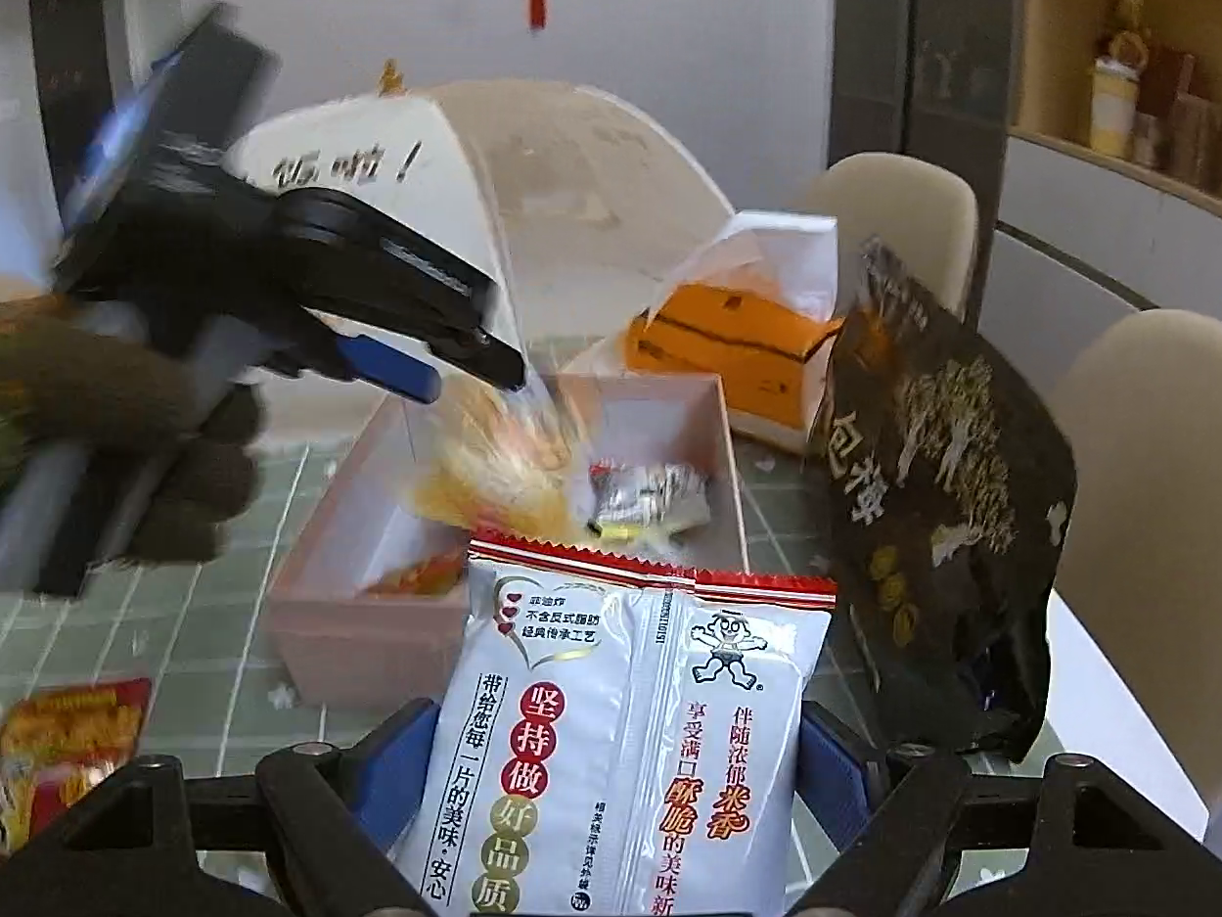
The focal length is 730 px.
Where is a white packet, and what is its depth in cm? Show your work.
Pixel: (615, 742)
Edge pixels: (439, 722), (793, 782)
Span in pixels = √((793 - 439)² + (782 - 722)²) = 359 px
Real span ≈ 5.8 cm
Distance from the camera = focal length × real span / span in pixels = 730 × 5.8 / 359 = 11.8 cm
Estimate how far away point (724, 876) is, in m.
0.10
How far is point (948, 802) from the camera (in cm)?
7.6
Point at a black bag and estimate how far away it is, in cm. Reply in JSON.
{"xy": [942, 464], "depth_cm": 26.3}
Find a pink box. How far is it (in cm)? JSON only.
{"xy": [349, 649], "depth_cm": 27.9}
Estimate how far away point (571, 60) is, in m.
1.64
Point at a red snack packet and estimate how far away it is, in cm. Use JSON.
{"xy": [62, 742], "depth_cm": 26.2}
